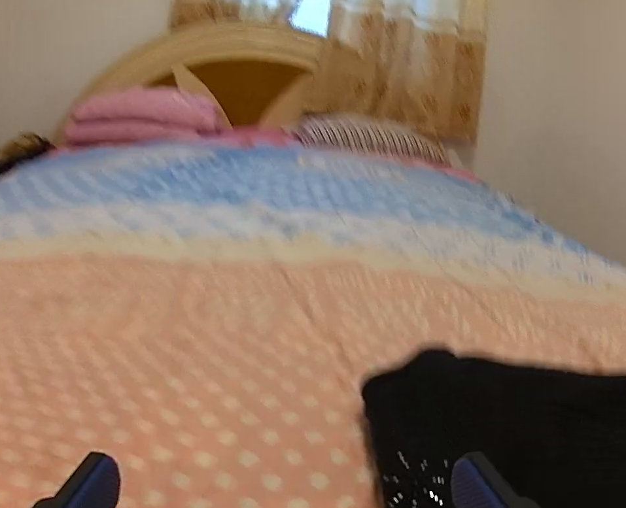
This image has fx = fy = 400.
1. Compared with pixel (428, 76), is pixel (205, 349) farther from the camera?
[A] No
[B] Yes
A
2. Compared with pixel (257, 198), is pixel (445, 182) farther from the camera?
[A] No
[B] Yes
B
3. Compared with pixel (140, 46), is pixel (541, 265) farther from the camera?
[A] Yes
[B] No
B
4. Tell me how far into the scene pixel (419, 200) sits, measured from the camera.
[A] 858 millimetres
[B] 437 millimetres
A
